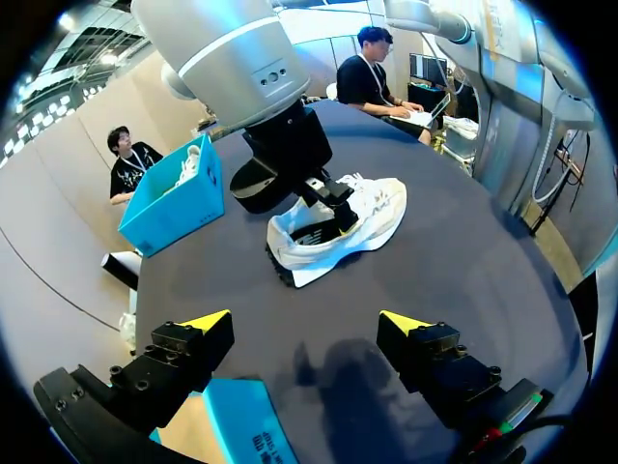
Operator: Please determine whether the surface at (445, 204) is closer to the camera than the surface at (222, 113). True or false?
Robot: false
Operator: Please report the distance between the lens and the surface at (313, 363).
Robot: around 26.0 centimeters
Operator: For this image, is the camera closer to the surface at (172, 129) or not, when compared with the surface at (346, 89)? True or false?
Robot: false
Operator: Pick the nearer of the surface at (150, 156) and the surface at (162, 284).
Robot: the surface at (162, 284)
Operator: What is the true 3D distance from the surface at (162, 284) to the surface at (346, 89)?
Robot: around 141.6 centimeters
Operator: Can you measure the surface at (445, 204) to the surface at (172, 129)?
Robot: around 280.1 centimeters
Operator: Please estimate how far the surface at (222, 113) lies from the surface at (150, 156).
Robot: around 190.4 centimeters
